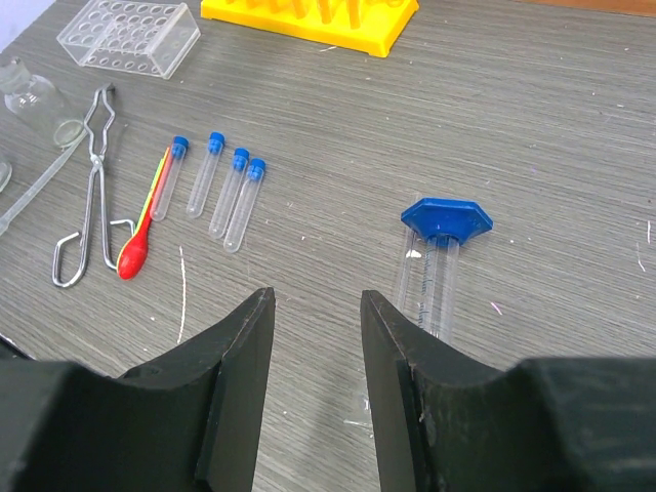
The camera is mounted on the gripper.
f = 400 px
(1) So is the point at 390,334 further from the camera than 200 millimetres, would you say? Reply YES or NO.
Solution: NO
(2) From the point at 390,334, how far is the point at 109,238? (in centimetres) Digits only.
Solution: 31.6
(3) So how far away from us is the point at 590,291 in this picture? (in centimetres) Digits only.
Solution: 25.1
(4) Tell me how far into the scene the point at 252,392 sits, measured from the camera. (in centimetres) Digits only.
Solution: 10.3
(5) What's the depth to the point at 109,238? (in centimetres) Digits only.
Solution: 34.2
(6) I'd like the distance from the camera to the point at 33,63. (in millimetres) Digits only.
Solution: 488
